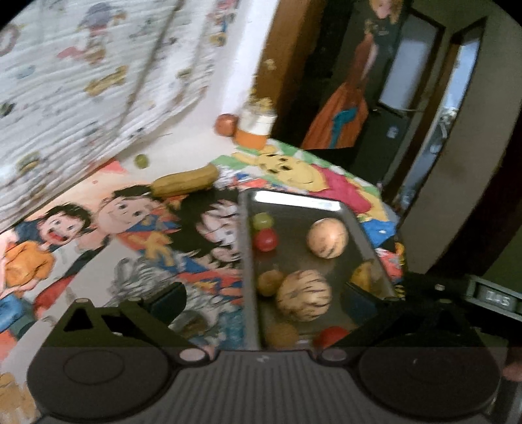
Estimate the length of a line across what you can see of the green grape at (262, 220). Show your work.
Real size ≈ 2.8 cm
Opposite edges: (253, 223), (272, 218)
Size in pixels = √((272 - 253)² + (223 - 218)²) = 20 px
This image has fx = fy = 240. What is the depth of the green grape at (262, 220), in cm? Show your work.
Depth = focal length · real size / size in pixels = 240 · 2.8 / 20 = 33.6 cm
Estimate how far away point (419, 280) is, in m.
0.17
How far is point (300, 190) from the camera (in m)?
0.47
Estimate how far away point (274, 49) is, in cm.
50.6
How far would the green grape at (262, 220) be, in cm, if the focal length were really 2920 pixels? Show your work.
Depth = focal length · real size / size in pixels = 2920 · 2.8 / 20 = 408.8 cm
